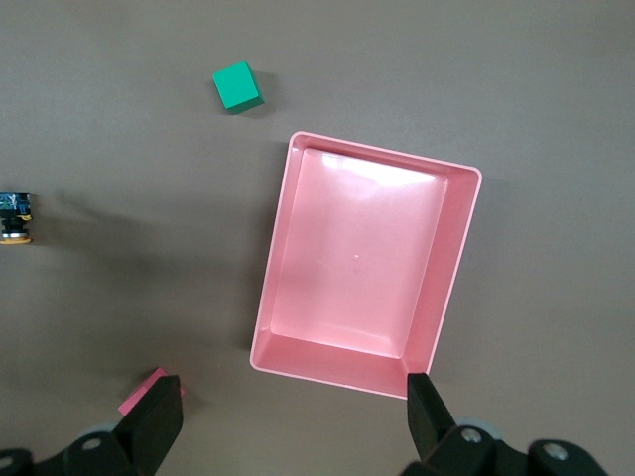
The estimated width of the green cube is 5.1 cm.
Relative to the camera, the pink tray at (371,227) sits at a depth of 58.2 cm.
